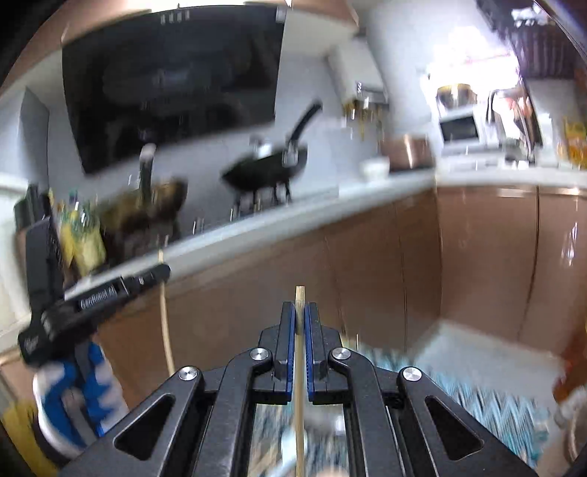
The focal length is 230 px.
What's the range from the camera to the spot at pixel x=254, y=152? Tell me briefly.
Answer:
About 645 mm from the camera.
Determine the additional camera distance of the spot at pixel x=388, y=272 over the spot at pixel x=134, y=284. Tell me briefly.
Answer:
494 mm behind.
Please verify whether the lens is less than 300 mm from the spot at pixel x=414, y=221. Return a boolean.
Answer:
false
